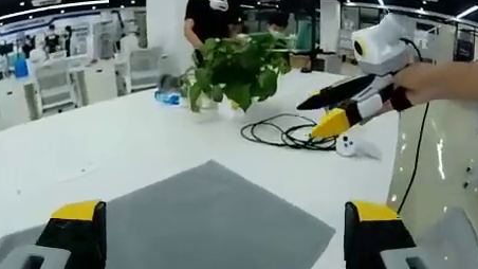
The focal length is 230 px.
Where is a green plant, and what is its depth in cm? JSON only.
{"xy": [240, 68], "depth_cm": 68.9}
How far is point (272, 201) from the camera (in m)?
0.400
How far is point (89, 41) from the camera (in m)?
3.055
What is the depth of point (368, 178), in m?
0.439
